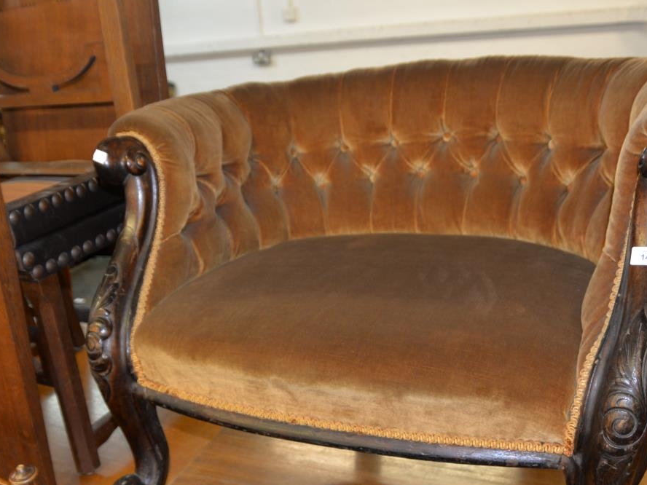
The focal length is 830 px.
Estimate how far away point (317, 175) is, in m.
1.376
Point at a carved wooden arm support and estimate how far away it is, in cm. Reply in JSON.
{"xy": [631, 369], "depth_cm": 82.9}
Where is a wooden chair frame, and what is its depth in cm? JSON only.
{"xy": [602, 404], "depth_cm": 84.5}
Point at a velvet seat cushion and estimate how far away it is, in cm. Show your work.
Location: (379, 338)
Edge pixels: (134, 335), (580, 341)
Size in the image = √((580 - 134)² + (341 - 335)²) = 446 px
Physical size ≈ 53.7 cm
Distance from the camera = focal length × physical size / size in the image = 830 × 53.7 / 446 = 99.9 cm
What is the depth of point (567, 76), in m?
1.189
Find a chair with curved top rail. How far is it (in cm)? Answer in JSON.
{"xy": [421, 270], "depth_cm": 112.3}
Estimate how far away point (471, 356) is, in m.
0.911
